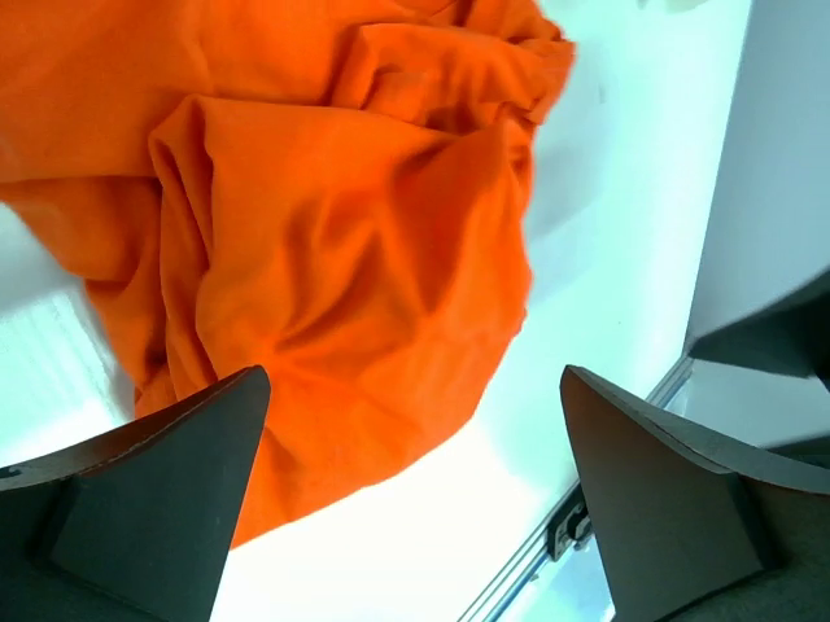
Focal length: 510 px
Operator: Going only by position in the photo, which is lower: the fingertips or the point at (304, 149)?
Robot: the fingertips
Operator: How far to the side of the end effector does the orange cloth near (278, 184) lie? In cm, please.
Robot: 4.0 left
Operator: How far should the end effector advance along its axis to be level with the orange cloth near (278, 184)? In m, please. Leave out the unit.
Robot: 0.044
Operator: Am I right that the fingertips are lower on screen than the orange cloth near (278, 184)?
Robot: yes
